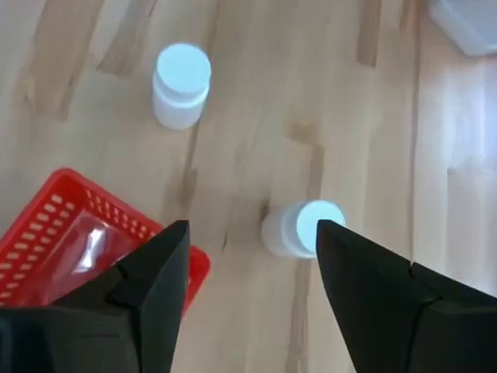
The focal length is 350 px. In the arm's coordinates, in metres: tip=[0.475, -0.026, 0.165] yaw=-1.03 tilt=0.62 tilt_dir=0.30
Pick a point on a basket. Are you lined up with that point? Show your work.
Basket: at (71, 196)
Where the gripper would land if it went straight down: (206, 254)
Offset right in the image ~ -0.095 m
Offset up in the image ~ 0.036 m
Image right, in the arm's axes = (cos(yaw), sin(yaw)) = (cos(-1.03), sin(-1.03)) = (0.515, -0.857)
Image up, in the arm's axes = (-sin(yaw), cos(yaw)) = (0.857, 0.515)
Move = offset right * image right + offset up * image up = -0.095 * (0.515, -0.857) + 0.036 * (0.857, 0.515) = (-0.018, 0.100) m
Target = tip + move = (0.475, -0.026) + (-0.018, 0.100) = (0.457, 0.074) m
Length of the move = sqrt((-0.018)**2 + 0.100**2) = 0.102 m
Lined up (within 0.02 m)? 0.102 >= 0.02, so no
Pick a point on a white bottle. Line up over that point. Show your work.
White bottle: at (182, 75)
Where the gripper would land if it went straight down: (206, 254)
Offset right in the image ~ -0.026 m
Offset up in the image ~ 0.111 m
Image right, in the arm's axes = (cos(yaw), sin(yaw)) = (cos(-1.03), sin(-1.03)) = (0.515, -0.857)
Image up, in the arm's axes = (-sin(yaw), cos(yaw)) = (0.857, 0.515)
Move = offset right * image right + offset up * image up = -0.026 * (0.515, -0.857) + 0.111 * (0.857, 0.515) = (0.082, 0.079) m
Target = tip + move = (0.475, -0.026) + (0.082, 0.079) = (0.557, 0.053) m
Length of the move = sqrt(0.082**2 + 0.079**2) = 0.114 m
Lined up before the move (within 0.02 m)? 0.114 >= 0.02, so no
